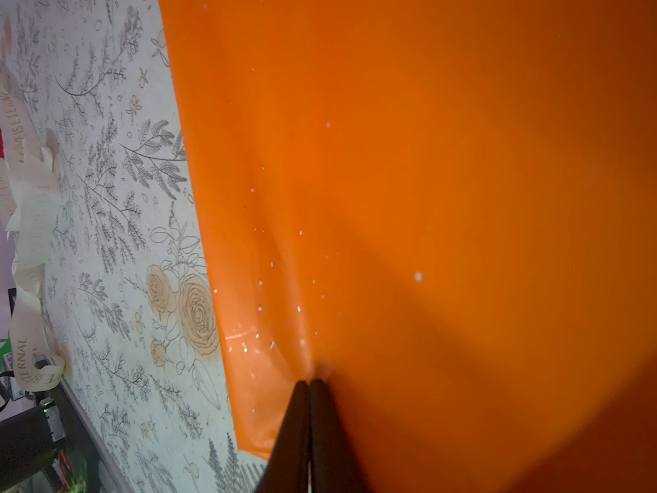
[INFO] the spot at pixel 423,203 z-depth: 2.7 inches
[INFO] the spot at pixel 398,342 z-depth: 3.2 inches
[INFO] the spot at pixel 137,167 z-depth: 6.1 inches
